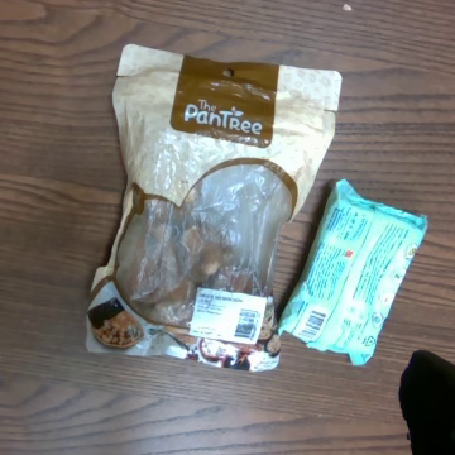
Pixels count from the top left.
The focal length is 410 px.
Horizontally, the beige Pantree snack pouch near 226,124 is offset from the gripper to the right.
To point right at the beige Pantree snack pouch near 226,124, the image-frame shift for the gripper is up.
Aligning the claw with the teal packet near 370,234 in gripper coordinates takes 13.4 centimeters right and 6.0 centimeters down.
